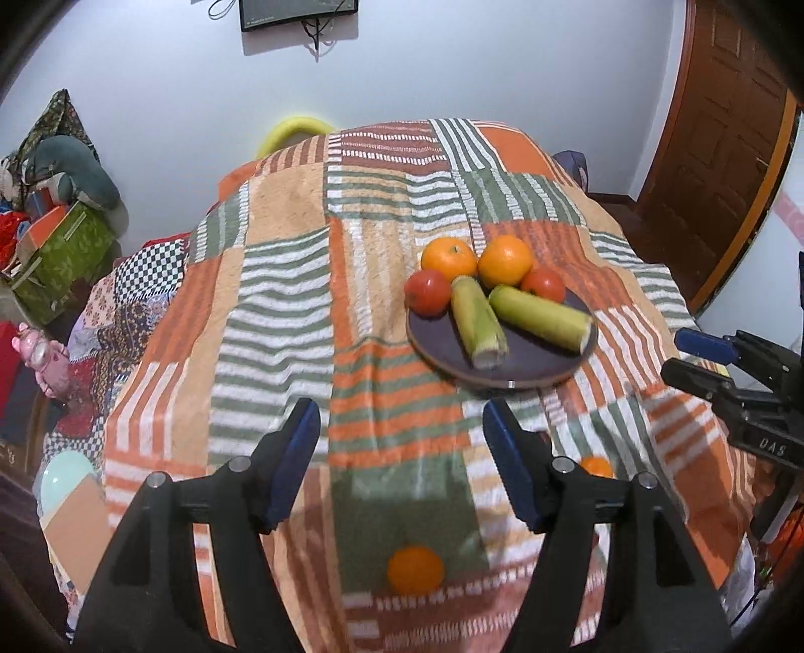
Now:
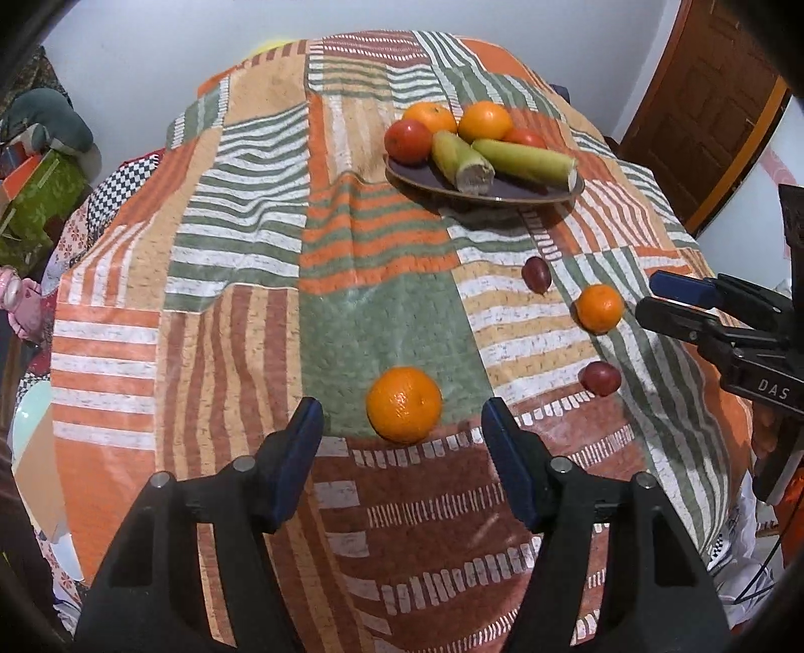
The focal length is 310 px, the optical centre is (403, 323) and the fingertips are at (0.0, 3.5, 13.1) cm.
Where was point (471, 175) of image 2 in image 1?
[486, 356]
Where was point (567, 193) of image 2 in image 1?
[579, 357]
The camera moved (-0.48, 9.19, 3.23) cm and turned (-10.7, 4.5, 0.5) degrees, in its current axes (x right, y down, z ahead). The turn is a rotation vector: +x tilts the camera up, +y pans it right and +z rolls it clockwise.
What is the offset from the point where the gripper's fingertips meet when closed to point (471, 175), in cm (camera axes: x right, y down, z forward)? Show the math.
Match in image 1: (486, 356)
Lens distortion: too large to triangulate
Estimated depth: about 21.2 cm
Right of the camera: about 5.1 cm
Down from the camera: about -11.3 cm
Offset = (right, down, depth) - fingertips = (5.1, -11.3, 21.2) - (0.0, 3.5, 13.1) = (5.1, -14.8, 8.1) cm
Would closing now pinch that exact spot? no
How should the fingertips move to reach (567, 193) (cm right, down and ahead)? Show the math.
Match in image 1: (579, 357)
Lens distortion: too large to triangulate
Estimated depth: about 22.0 cm
Right of the camera: about 14.0 cm
Down from the camera: about -11.1 cm
Offset = (right, down, depth) - fingertips = (14.0, -11.1, 22.0) - (0.0, 3.5, 13.1) = (14.0, -14.6, 8.9) cm
Would closing now pinch that exact spot? no
